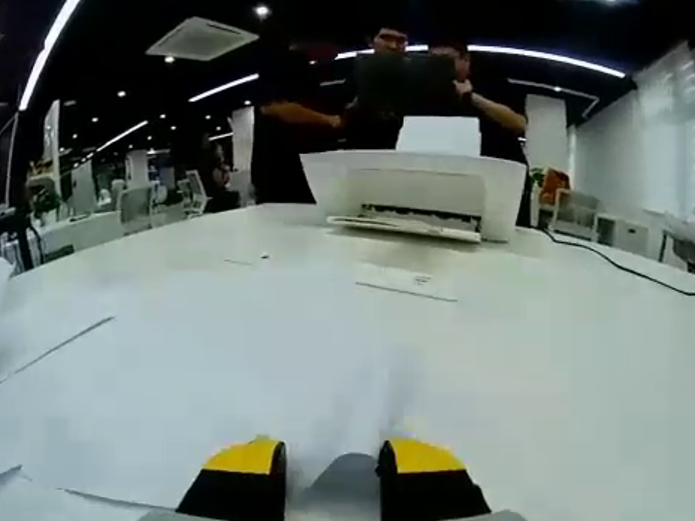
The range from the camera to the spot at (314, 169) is 62 cm.
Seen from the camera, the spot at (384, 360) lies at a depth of 18 cm.
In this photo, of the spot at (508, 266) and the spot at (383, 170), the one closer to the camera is the spot at (508, 266).
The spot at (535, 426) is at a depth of 12 cm.
